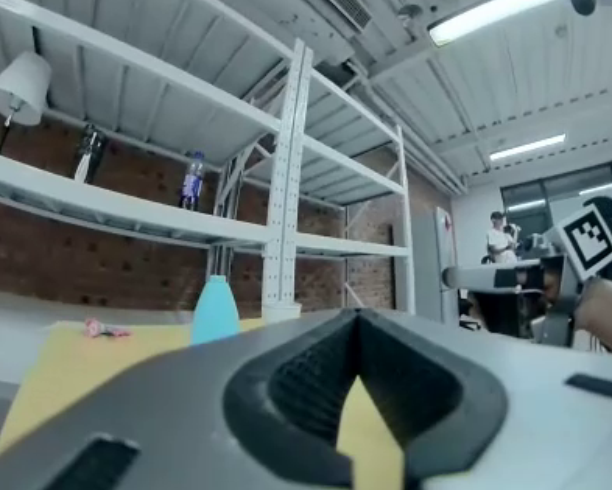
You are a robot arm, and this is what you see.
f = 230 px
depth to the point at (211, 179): 130.2 cm
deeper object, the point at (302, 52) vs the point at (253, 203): the point at (253, 203)
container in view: yes
